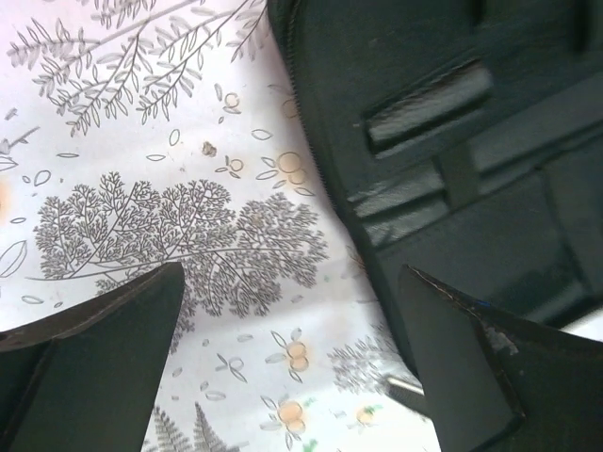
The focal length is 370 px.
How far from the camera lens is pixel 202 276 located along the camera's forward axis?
17.7 cm

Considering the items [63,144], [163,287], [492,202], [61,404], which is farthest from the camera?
[492,202]

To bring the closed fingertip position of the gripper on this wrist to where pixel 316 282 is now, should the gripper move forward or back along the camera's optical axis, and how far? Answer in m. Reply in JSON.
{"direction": "forward", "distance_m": 0.036}

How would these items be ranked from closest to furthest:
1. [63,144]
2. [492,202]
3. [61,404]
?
[61,404], [63,144], [492,202]

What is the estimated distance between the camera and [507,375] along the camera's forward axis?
7.5cm

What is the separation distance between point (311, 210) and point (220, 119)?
0.059 meters

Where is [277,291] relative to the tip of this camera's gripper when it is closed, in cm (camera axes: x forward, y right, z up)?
(3.4, -0.7, -1.3)

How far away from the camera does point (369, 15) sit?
0.432 feet

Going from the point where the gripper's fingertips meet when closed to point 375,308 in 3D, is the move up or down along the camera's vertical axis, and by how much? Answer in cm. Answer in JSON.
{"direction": "down", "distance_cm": 2.3}

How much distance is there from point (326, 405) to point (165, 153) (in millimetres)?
154

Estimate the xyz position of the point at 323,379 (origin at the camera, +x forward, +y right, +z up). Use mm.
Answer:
(196, 16, -80)

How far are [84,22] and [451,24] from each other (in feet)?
0.483

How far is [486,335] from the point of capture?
0.272 ft

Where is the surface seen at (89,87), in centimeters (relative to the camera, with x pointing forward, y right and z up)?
(15.5, -8.6, 6.0)

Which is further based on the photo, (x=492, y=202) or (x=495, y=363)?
(x=492, y=202)

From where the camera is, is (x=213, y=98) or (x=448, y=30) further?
(x=213, y=98)

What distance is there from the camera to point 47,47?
0.150 metres

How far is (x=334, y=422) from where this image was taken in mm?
203

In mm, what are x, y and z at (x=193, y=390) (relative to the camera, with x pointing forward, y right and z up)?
(188, -52, -82)

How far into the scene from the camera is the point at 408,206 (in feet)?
0.577

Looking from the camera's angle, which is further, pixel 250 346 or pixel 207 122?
pixel 250 346

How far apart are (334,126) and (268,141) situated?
35mm

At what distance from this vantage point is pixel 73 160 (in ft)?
0.523

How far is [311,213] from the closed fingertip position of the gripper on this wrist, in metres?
0.039

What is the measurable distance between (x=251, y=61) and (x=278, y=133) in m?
0.033

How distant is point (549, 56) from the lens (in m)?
0.161

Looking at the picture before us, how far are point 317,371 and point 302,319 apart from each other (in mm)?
31
